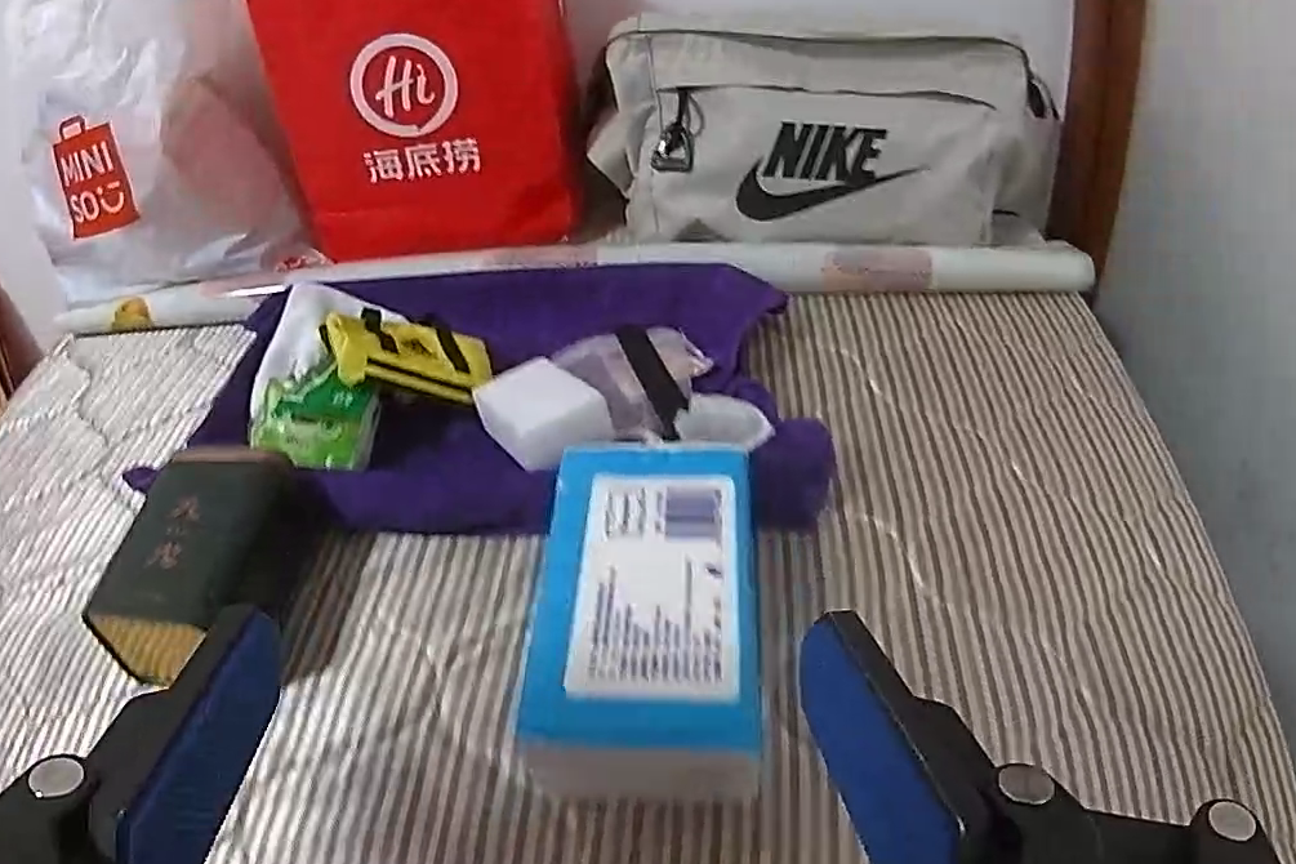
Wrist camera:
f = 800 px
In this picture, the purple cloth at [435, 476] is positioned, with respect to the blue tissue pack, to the left.
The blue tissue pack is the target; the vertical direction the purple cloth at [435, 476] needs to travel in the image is down.
